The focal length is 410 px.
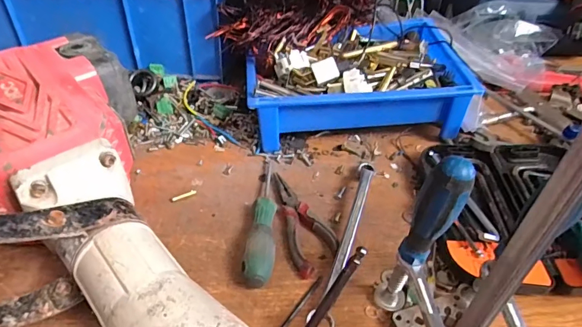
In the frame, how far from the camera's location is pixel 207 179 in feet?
1.772

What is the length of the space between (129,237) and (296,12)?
1.510 feet

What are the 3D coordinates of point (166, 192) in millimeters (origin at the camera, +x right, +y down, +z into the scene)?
(-156, 37, 520)

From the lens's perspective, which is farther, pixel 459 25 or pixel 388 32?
pixel 459 25

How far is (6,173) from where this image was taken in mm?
372

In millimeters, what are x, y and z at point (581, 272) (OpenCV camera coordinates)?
(286, 107, 406)

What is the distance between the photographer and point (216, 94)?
0.684 m

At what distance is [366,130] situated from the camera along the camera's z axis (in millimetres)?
616

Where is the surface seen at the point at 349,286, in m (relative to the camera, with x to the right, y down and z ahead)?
(0.061, 0.128, 0.430)

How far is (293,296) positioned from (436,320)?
0.489 ft

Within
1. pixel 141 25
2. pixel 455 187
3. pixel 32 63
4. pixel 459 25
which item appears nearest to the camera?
pixel 455 187

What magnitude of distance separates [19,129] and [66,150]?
0.062 meters

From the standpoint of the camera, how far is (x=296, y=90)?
0.550 meters

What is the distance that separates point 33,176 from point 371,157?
1.323 feet

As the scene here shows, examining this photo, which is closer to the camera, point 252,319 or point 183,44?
point 252,319

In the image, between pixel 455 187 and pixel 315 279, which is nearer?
pixel 455 187

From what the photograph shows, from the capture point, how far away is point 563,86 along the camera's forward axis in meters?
0.670

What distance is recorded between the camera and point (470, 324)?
261mm

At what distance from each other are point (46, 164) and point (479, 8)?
2.432ft

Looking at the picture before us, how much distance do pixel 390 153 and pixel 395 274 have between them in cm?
24.4

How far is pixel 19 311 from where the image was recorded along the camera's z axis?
1.216 feet

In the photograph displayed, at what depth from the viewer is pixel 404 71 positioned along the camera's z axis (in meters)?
0.577

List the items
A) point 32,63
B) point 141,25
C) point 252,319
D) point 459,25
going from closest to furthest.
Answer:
point 252,319
point 32,63
point 141,25
point 459,25
